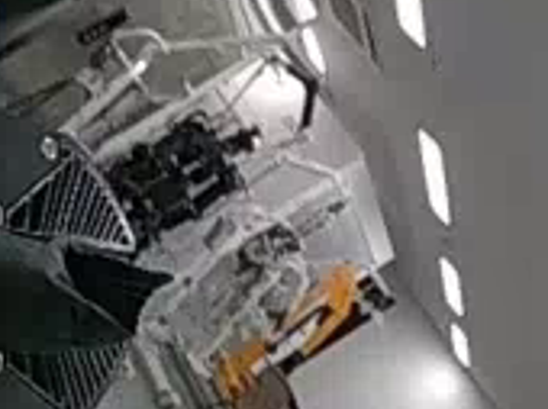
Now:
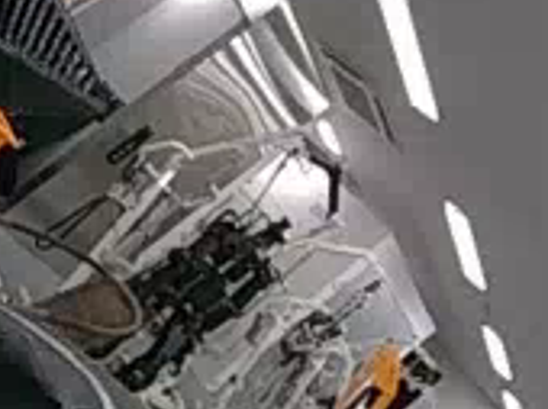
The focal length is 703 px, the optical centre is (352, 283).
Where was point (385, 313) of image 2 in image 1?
[346, 235]
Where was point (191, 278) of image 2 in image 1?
[154, 175]
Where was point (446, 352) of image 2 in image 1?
[402, 280]
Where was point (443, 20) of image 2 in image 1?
out of view
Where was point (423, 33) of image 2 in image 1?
out of view
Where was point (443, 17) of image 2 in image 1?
out of view
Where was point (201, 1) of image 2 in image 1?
out of view
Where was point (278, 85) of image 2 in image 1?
out of view
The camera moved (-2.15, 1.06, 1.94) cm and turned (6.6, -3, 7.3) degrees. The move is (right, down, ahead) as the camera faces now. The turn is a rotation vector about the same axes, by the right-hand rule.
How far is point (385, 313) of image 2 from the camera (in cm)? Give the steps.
Match in image 1: (346, 235)
Lens distortion: small
With the camera's turn undone = (346, 235) rotated by (-6.6, 3, -7.3) degrees = (382, 315)
Disparity in x = 382 - 385 = -3 px, too small to triangulate
Depth by eye: about 757.5 cm
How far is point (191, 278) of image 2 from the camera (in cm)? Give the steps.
Match in image 1: (154, 175)
Lens distortion: small
With the camera's turn undone = (154, 175) rotated by (-6.6, 3, -7.3) degrees = (188, 281)
Disparity in x = 188 - 191 = -3 px, too small to triangulate
Depth by eye: about 312.1 cm
